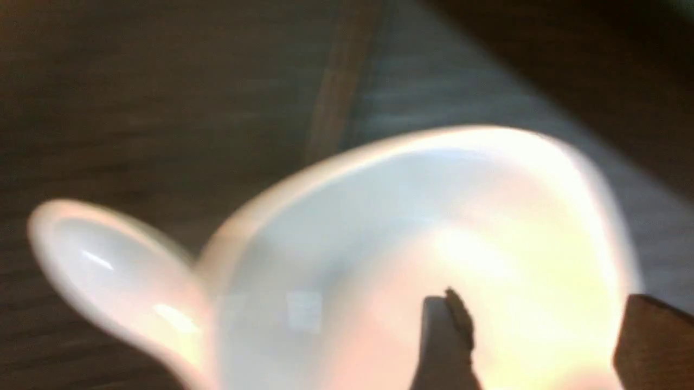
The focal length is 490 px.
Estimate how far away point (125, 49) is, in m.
0.191
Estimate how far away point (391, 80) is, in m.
0.188
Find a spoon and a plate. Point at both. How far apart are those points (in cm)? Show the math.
Spoon: pixel (108, 266), depth ≈ 18.7 cm
Plate: pixel (434, 216), depth ≈ 18.2 cm
Gap across the image ≈ 12.4 cm
Depth gap = 18.7 - 18.2 = 0.5 cm
Straight-line distance = sqrt(gap across the image^2 + depth gap^2) = sqrt(12.4^2 + 0.5^2) = 12.4 cm
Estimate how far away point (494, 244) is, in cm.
18.2
